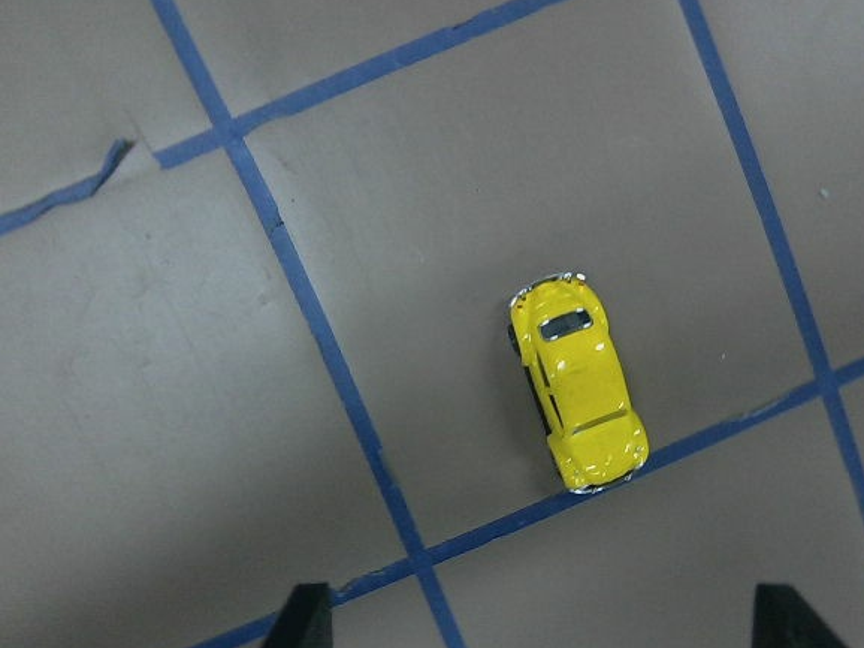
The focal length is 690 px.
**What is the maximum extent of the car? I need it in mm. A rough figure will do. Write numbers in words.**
One hundred twelve millimetres.

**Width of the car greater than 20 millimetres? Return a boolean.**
True

